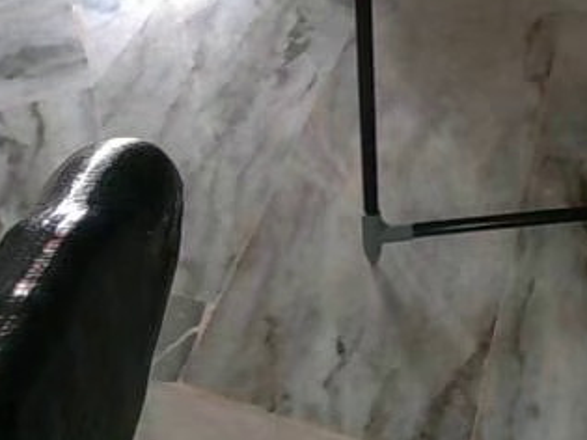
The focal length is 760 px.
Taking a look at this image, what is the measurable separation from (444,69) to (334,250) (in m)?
0.339

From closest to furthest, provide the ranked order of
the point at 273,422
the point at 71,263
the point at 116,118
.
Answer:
the point at 71,263 → the point at 273,422 → the point at 116,118

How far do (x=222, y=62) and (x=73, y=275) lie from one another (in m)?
1.032

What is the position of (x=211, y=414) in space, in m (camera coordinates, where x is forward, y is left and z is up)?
(0.796, 0.080, -0.194)

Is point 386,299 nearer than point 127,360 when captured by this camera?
No

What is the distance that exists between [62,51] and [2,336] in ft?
3.653

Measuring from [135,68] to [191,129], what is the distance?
14.8 cm

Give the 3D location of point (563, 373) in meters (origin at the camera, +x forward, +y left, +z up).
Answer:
(0.794, -0.288, -0.164)

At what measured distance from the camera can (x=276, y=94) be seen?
103.5cm

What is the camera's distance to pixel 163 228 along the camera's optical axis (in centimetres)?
9.3

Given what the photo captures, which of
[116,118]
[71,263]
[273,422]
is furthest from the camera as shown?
[116,118]

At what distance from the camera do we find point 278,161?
0.969 m

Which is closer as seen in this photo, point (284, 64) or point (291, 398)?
point (291, 398)

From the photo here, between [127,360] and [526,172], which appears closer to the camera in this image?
[127,360]

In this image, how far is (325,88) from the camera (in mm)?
1037

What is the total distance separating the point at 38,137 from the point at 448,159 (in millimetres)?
534

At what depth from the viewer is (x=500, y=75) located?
1039mm

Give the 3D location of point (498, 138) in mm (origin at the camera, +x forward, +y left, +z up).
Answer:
(975, -273, 107)

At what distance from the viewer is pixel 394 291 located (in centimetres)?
85.7

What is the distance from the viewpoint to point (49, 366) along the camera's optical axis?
66 mm

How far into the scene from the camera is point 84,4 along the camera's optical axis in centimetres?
116.0

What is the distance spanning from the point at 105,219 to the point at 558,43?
1106 millimetres

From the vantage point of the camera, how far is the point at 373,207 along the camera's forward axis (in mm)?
832
